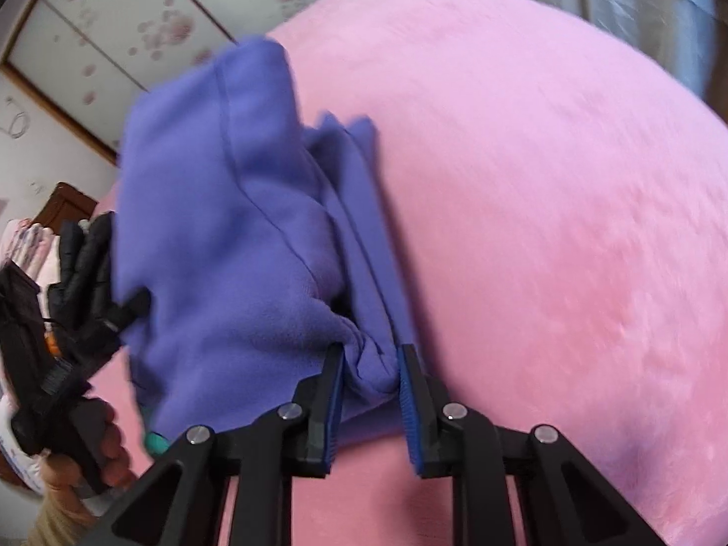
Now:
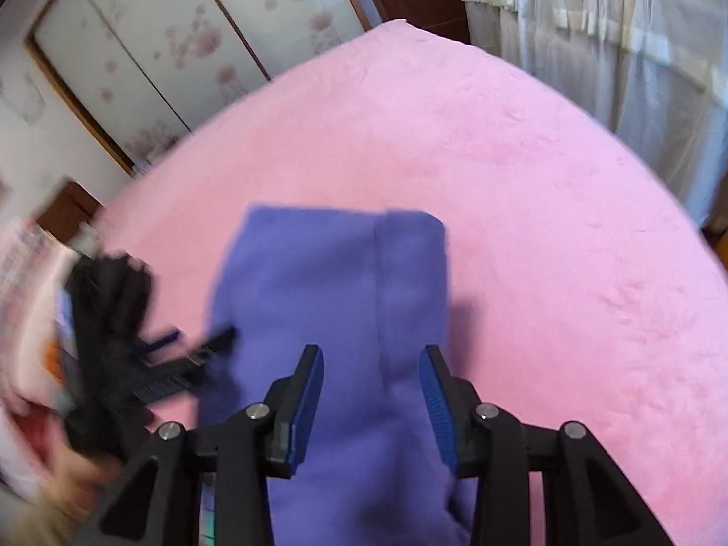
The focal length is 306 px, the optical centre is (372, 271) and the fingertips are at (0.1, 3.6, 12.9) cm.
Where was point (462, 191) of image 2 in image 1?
[405, 64]
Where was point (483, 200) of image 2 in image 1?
[425, 64]
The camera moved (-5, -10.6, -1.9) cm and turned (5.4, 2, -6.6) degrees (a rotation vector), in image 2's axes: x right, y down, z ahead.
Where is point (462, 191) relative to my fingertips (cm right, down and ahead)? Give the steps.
Match in image 1: (405, 64)
Lens distortion: too large to triangulate
Estimated depth ≈ 32.1 cm
Right of the camera ≈ 10.1 cm
Down from the camera ≈ -8.9 cm
Offset = (right, down, depth) - fingertips = (10.1, -8.9, 32.1) - (0.1, 3.6, 12.9) = (10.0, -12.5, 19.2) cm
Is that point where the fingertips would close? no
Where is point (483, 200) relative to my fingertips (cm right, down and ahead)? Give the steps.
Match in image 1: (425, 64)
Lens distortion: too large to triangulate
Estimated depth ≈ 30.3 cm
Right of the camera ≈ 11.9 cm
Down from the camera ≈ -7.6 cm
Offset = (right, down, depth) - fingertips = (11.9, -7.6, 30.3) - (0.1, 3.6, 12.9) = (11.8, -11.2, 17.4) cm
Is that point where the fingertips would close? no
